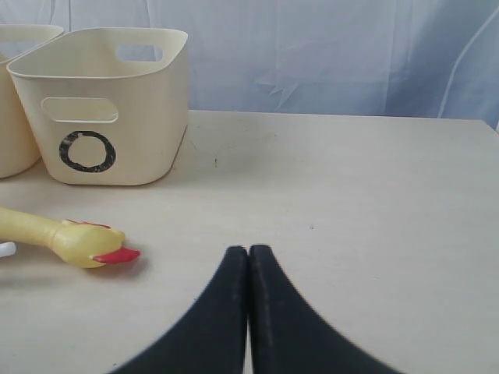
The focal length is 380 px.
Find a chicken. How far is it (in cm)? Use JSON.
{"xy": [86, 245], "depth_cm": 34.8}
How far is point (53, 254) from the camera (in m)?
0.385
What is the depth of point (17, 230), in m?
0.359
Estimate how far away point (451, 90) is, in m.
0.796
